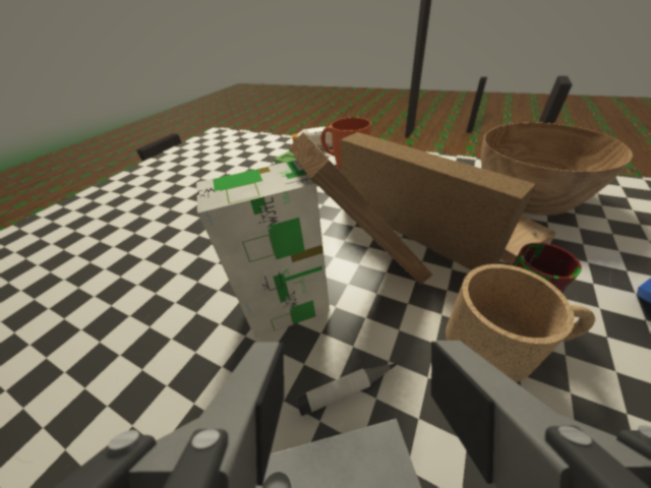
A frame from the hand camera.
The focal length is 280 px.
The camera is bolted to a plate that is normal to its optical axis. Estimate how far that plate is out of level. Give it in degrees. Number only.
49
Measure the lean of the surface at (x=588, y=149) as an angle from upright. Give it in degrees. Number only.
11
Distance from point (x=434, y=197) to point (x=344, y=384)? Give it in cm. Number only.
23
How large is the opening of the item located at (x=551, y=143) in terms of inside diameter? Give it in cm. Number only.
17
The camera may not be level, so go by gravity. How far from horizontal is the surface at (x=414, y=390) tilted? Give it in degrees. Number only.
0
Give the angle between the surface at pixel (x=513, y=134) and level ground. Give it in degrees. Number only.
82
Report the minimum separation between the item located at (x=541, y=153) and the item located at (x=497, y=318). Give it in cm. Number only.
19
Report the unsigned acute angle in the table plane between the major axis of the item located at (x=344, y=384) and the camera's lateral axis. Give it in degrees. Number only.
21
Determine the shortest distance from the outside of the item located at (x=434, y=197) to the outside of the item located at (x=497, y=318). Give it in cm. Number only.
5
